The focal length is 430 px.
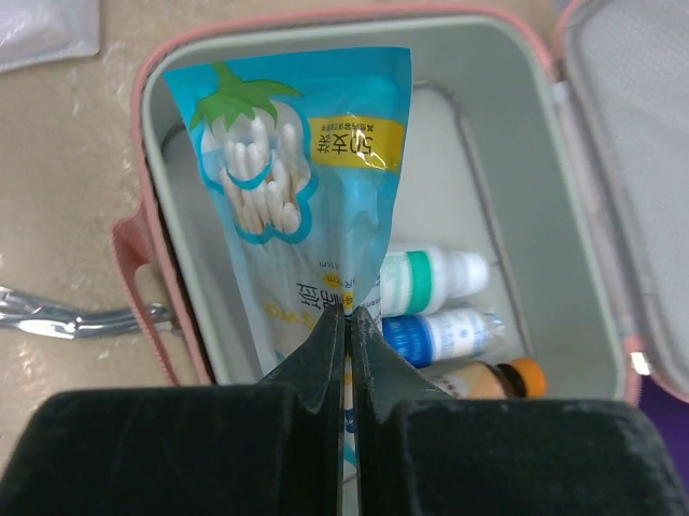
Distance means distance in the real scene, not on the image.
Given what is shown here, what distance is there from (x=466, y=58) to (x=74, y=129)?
0.227 metres

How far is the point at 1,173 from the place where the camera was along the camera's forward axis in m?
0.212

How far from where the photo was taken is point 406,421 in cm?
3.2

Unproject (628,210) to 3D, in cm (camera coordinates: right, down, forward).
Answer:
(15.6, -3.1, 23.8)

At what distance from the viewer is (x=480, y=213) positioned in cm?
30.6

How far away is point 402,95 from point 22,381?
22.9cm

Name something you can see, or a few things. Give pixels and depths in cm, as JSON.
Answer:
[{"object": "kit", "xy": [151, 130], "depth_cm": 16.4}, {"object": "blue cotton-swab packet", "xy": [291, 161], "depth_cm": 12.8}]

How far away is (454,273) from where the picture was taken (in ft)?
0.826

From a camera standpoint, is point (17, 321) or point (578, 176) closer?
point (17, 321)

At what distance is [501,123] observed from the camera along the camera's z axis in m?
0.275

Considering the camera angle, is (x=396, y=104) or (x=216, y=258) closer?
(x=396, y=104)

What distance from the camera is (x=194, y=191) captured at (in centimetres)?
24.3

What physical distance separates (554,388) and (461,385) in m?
0.083

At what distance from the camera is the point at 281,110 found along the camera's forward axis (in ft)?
0.408

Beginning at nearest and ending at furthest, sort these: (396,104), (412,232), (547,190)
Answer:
(396,104) → (547,190) → (412,232)

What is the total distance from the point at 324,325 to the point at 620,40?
0.243 metres

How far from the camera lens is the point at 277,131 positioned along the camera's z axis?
12.8cm

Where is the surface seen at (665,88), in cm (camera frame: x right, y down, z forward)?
(17.4, -9.8, 23.2)
